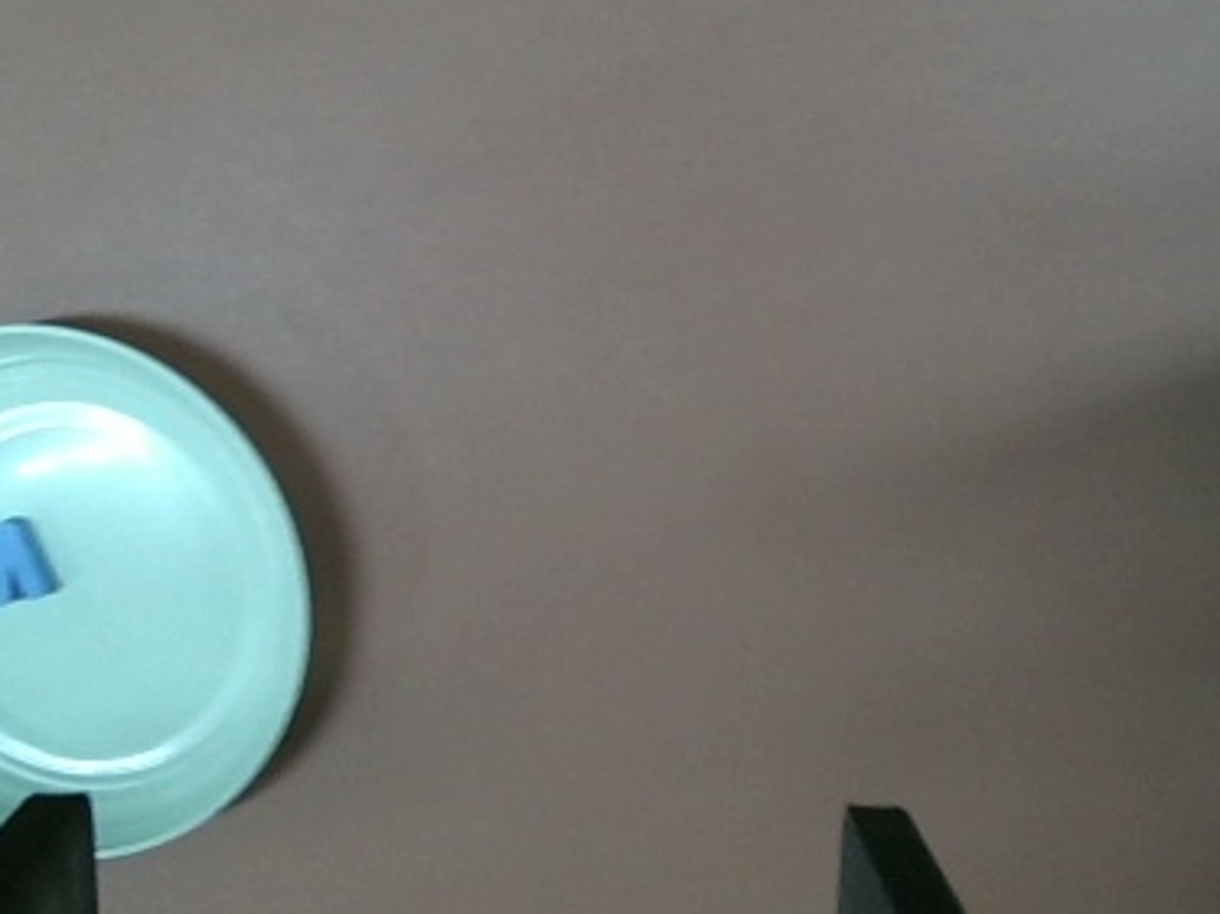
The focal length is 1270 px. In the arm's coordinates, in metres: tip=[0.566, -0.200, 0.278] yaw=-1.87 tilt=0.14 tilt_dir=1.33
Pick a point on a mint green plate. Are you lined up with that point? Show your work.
Mint green plate: pixel (109, 651)
Where the gripper would land: (635, 487)
Offset right in the image ≈ -0.198 m
Offset up in the image ≈ -0.063 m
Image right, in the arm's axes = (cos(yaw), sin(yaw)) = (cos(-1.87), sin(-1.87)) = (-0.295, -0.956)
Image up, in the arm's axes = (-sin(yaw), cos(yaw)) = (0.956, -0.295)
Move = offset right · image right + offset up · image up = -0.198 · (-0.295, -0.956) + (-0.063) · (0.956, -0.295) = (-0.002, 0.208) m
Target = tip + move = (0.566, -0.200) + (-0.002, 0.208) = (0.564, 0.008) m
Length of the move = √((-0.002)² + 0.208²) = 0.208 m
Lined up (within 0.02 m)? 0.208 ≥ 0.02, so no
